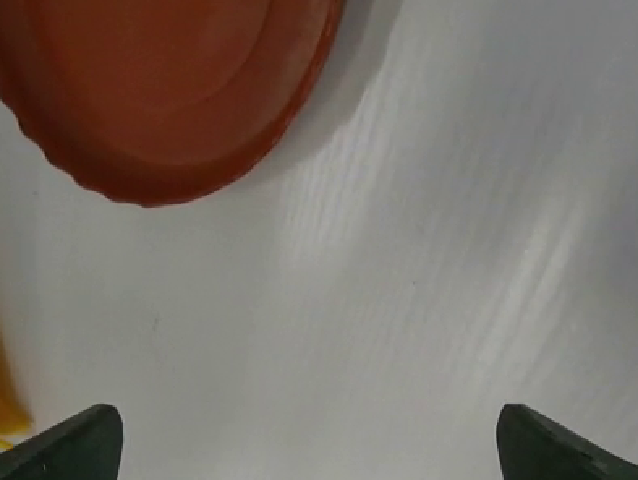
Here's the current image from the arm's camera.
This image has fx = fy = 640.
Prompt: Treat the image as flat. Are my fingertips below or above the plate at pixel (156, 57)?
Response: below

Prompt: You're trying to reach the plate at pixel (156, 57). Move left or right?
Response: left

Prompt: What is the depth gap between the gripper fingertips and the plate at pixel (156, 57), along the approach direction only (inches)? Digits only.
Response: 5.8

